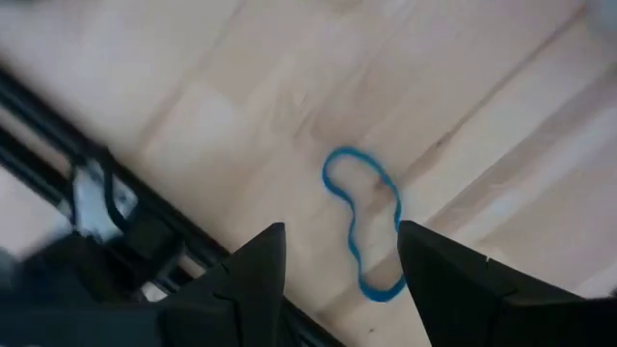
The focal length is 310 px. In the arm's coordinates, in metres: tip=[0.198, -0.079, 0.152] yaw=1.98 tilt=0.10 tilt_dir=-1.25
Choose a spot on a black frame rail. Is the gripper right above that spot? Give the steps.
Black frame rail: pixel (29, 168)
Going straight down, the gripper lands at: (342, 135)
Gap right in the image ≈ -0.282 m
Gap up in the image ≈ -0.029 m
Image right, in the arm's axes = (cos(yaw), sin(yaw)) = (cos(1.98), sin(1.98)) = (-0.398, 0.917)
Image up, in the arm's axes = (-sin(yaw), cos(yaw)) = (-0.917, -0.398)
Move = gap right · image right + gap up · image up = -0.282 · (-0.398, 0.917) + (-0.029) · (-0.917, -0.398) = (0.139, -0.247) m
Target = tip + move = (0.198, -0.079) + (0.139, -0.247) = (0.337, -0.326) m
Length of the move = √(0.139² + (-0.247)²) = 0.283 m
Lined up (within 0.02 m)? 0.283 ≥ 0.02, so no
